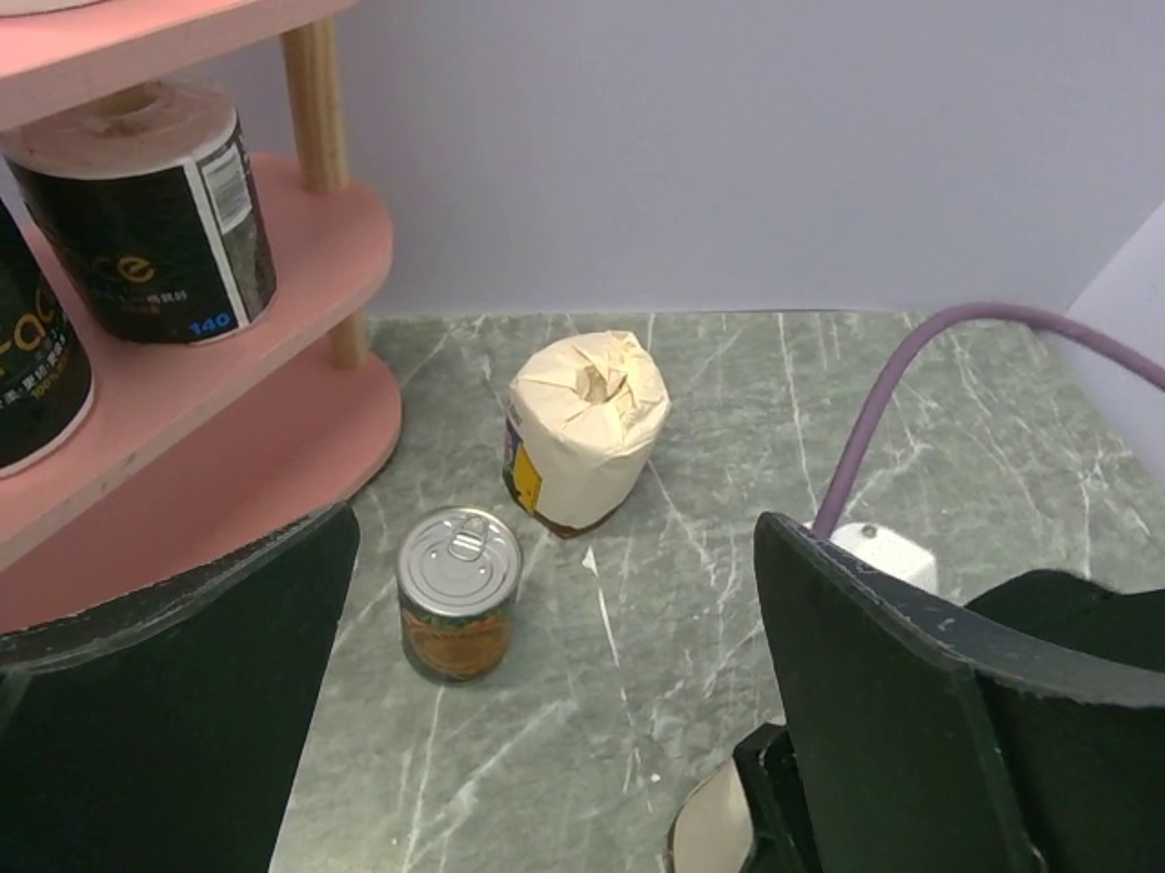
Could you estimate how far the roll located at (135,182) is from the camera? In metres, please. 0.302
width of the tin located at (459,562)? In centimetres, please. 6.5
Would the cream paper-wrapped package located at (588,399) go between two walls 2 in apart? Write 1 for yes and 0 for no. 0
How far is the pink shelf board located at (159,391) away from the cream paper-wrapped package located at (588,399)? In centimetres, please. 26.7
